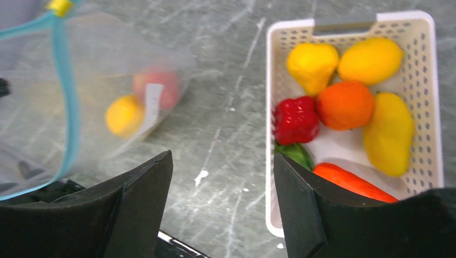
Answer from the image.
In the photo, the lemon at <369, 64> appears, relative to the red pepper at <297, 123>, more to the right.
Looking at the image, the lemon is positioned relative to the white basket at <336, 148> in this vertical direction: up.
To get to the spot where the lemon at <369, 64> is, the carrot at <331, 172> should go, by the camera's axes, 5.1 cm right, 15.2 cm up and 0.9 cm back.
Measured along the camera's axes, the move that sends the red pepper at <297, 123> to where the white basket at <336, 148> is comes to 8.2 cm right, 3.8 cm down and 6.5 cm forward.
